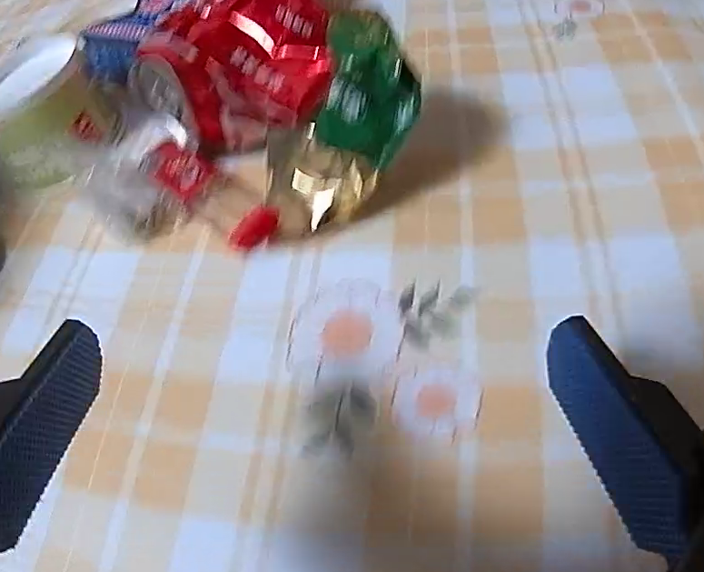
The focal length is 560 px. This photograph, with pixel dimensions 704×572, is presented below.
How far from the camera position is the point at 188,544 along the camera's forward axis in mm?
154

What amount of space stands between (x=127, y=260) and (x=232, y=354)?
0.072 meters

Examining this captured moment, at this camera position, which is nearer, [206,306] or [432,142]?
[206,306]

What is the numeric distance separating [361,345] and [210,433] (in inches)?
2.26

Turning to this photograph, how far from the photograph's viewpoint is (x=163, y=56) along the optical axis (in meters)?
0.217

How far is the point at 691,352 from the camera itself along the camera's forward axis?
15.7 cm

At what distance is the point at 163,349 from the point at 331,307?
0.064 m

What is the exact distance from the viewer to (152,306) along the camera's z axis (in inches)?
8.25

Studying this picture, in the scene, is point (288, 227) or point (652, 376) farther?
point (288, 227)

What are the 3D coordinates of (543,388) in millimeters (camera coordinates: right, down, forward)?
(58, 33, 164)

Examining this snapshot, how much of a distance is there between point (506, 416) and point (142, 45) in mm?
215

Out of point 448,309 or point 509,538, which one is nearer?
point 509,538

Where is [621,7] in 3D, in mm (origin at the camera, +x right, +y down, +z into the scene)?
(161, -153, 269)

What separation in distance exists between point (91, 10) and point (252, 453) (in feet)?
1.401

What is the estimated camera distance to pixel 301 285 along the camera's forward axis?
20.4cm

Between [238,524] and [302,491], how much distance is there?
22 millimetres

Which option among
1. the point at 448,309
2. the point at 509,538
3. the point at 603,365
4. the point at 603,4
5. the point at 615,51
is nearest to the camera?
the point at 603,365

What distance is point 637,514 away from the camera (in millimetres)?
77

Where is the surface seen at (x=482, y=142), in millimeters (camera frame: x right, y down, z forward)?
(56, -60, 228)

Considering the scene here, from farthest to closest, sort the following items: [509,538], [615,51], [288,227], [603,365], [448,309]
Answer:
[615,51]
[288,227]
[448,309]
[509,538]
[603,365]

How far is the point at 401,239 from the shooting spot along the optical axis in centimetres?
20.7

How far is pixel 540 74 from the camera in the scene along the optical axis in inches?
9.71

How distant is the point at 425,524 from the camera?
0.148 m
